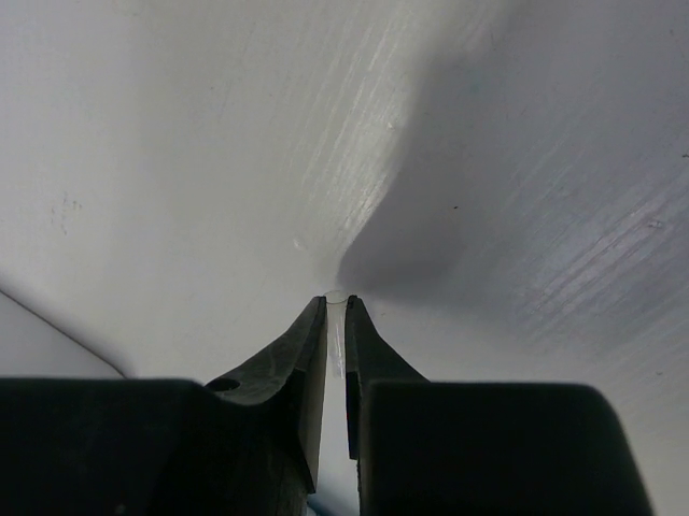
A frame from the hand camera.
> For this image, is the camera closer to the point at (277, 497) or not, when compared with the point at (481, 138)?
yes
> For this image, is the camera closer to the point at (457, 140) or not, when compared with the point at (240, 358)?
yes
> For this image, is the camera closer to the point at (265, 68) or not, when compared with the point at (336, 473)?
yes
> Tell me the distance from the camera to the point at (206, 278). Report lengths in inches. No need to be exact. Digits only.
7
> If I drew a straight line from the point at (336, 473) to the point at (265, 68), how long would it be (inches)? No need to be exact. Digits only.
8
